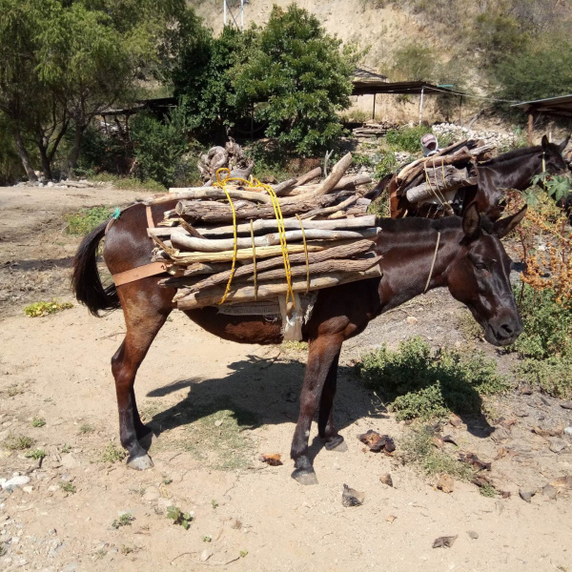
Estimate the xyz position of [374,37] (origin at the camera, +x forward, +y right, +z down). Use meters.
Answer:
(36.25, 5.84, -16.43)

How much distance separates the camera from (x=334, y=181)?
3793mm

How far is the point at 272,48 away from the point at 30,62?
30.5 ft

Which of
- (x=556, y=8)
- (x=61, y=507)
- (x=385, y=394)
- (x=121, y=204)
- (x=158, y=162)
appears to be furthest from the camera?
(x=556, y=8)

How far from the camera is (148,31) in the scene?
24.1 metres

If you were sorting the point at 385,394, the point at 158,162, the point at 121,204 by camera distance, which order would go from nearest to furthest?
the point at 385,394 → the point at 121,204 → the point at 158,162

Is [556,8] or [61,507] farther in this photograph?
[556,8]

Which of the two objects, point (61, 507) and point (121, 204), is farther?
point (121, 204)

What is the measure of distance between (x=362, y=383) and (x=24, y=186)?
19.7 meters

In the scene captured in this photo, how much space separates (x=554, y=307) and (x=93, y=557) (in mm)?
4713

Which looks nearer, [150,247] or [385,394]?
[150,247]

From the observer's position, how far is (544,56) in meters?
24.9

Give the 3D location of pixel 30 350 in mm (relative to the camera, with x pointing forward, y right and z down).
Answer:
(5820, -2710, 684)

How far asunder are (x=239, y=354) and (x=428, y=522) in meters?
3.02

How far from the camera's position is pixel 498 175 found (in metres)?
7.50

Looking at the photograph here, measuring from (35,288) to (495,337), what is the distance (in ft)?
20.8

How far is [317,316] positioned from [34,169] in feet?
84.7

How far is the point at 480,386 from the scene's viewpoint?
5000mm

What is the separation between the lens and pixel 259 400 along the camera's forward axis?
5031 mm

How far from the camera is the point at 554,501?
12.0 ft

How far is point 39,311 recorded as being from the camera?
6.79 meters

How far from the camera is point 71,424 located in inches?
178

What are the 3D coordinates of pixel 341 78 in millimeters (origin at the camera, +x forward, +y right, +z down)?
(20469, 2084, -7748)
